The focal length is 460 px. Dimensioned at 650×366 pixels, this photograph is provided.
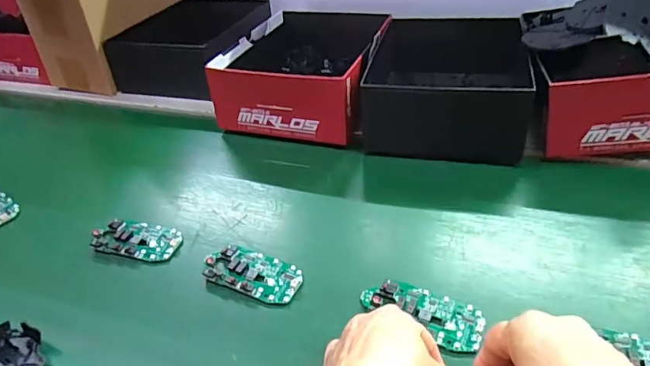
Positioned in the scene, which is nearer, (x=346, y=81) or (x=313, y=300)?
(x=313, y=300)

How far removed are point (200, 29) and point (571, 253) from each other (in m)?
0.732

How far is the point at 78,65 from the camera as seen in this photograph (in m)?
0.715

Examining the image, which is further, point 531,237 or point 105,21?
point 105,21

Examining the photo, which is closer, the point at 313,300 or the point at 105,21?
the point at 313,300

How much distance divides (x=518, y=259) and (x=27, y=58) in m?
0.802

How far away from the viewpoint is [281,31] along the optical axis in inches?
30.06

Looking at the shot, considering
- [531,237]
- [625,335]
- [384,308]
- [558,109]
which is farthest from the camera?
[558,109]

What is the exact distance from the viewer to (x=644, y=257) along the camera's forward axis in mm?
401

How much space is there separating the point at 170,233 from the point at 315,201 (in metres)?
0.156

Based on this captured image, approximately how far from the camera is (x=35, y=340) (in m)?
0.369

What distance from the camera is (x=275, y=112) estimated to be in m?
0.567

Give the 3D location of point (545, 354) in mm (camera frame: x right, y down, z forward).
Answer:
(109, 84, 226)

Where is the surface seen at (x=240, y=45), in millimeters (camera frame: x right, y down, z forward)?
(-117, -190, 629)

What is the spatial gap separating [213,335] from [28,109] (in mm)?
612

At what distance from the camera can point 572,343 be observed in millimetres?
236

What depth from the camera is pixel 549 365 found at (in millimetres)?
221

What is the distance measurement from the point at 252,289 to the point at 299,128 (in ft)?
0.758

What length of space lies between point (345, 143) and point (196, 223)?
20.1 centimetres

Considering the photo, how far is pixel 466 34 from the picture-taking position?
762 mm

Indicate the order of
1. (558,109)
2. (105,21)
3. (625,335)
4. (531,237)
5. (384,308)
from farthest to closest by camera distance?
(105,21) > (558,109) > (531,237) > (625,335) > (384,308)

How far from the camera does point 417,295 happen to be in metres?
0.384

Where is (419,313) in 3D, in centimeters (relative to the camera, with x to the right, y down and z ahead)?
(7.6, 10.5, 36.8)
